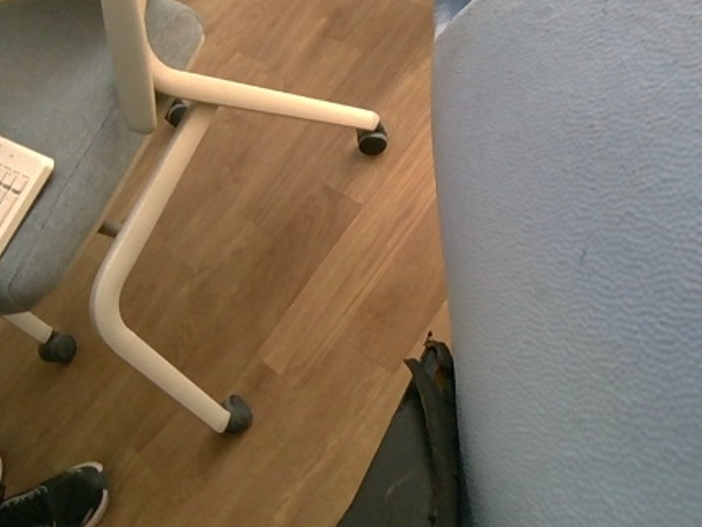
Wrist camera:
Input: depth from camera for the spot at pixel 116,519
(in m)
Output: Approx. 0.97 m
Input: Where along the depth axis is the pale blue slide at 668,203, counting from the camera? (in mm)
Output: Approx. 58 mm
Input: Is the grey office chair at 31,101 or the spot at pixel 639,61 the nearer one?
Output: The spot at pixel 639,61
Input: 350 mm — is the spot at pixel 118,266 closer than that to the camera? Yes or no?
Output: No
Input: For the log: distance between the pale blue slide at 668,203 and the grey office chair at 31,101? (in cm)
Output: Approx. 80 cm
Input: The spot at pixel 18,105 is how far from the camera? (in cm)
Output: Approx. 75 cm
